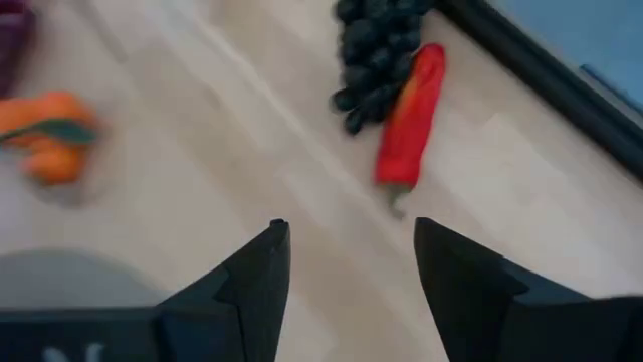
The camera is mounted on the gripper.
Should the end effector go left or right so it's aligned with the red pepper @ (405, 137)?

For the red pepper @ (405, 137), it's right.

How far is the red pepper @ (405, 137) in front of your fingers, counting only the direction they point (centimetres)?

Approximately 12.5 cm.

